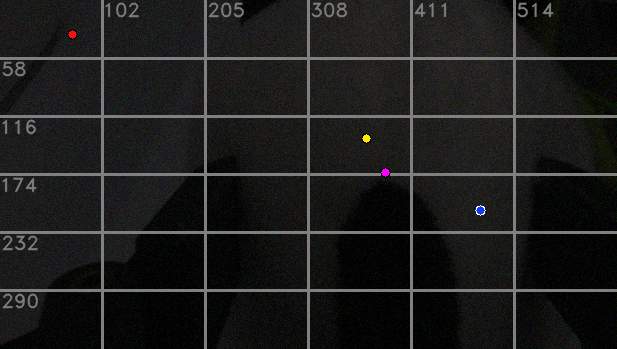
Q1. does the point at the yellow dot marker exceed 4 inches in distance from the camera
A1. nope

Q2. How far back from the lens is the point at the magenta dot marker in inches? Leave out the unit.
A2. 3.0

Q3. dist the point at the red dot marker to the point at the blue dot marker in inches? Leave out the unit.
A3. 11.6

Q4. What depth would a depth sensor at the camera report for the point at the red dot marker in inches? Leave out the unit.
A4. 11.5

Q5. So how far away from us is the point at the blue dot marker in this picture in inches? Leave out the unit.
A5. 3.0

